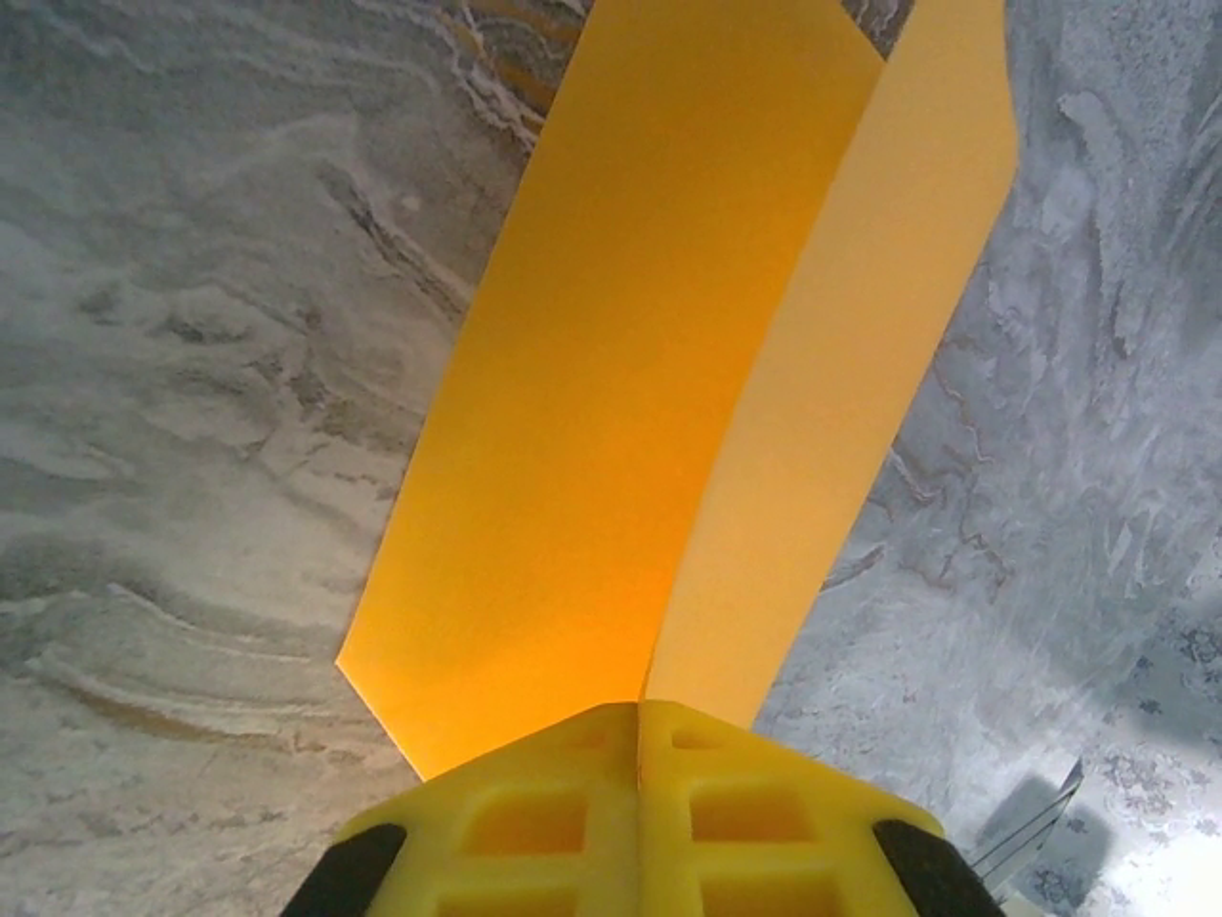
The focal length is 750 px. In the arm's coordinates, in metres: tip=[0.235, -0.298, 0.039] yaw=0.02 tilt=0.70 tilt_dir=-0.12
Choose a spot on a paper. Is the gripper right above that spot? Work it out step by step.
Paper: pixel (631, 344)
Spot straight below the gripper: (590, 701)
Gap right in the picture ≈ 0.013 m
Gap up in the picture ≈ 0.044 m
Picture right, in the arm's axes = (cos(yaw), sin(yaw)) = (cos(0.02), sin(0.02)) = (1.000, 0.020)
Picture up, in the arm's axes = (-sin(yaw), cos(yaw)) = (-0.020, 1.000)
Move = gap right × picture right + gap up × picture up = 0.013 × (1.000, 0.020) + 0.044 × (-0.020, 1.000) = (0.012, 0.044) m
Goal = tip + move = (0.235, -0.298) + (0.012, 0.044) = (0.247, -0.254) m
Distance to move = √(0.012² + 0.044²) = 0.046 m
Lined up (within 0.02 m)? 0.046 ≥ 0.02, so no
